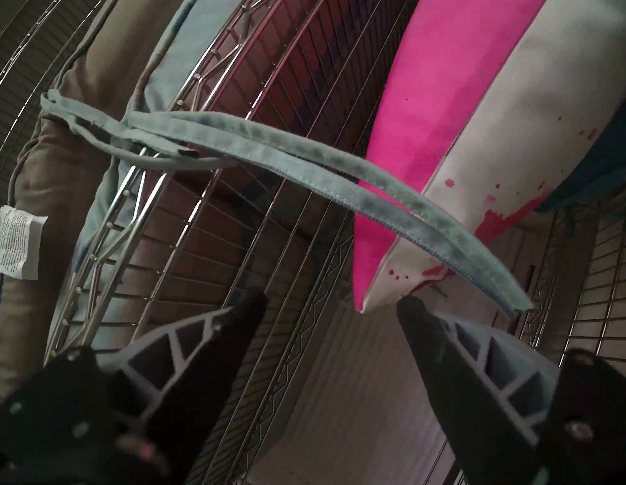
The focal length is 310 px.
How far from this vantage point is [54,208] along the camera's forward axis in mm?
246

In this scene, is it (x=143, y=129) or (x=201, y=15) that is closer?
(x=143, y=129)

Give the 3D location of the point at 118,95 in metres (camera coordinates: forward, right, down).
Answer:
(0.266, -0.183, -0.136)

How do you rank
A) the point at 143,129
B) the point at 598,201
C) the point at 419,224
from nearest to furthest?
the point at 419,224, the point at 143,129, the point at 598,201

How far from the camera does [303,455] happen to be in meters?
0.678

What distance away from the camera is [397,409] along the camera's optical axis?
643mm

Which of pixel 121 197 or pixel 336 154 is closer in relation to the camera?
pixel 336 154

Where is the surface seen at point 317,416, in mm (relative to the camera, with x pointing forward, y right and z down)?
(686, 7, 394)

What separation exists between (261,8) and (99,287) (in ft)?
0.675

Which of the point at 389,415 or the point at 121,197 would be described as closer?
the point at 121,197

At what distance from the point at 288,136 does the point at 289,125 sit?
0.564 feet

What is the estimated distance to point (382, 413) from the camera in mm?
650

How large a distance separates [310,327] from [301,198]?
30.8 centimetres

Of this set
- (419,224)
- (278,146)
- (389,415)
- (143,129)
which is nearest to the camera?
(419,224)

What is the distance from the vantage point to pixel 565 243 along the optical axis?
0.450 metres

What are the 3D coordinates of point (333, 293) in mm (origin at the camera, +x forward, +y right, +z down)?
(654, 43, 109)

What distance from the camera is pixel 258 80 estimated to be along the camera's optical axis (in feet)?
0.725

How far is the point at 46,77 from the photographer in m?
0.361

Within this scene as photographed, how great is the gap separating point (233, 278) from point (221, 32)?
0.210 meters

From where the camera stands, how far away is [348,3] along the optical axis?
288 millimetres

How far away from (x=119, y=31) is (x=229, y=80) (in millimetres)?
183

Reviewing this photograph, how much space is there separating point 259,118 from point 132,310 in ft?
0.548

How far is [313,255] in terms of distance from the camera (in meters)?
0.486
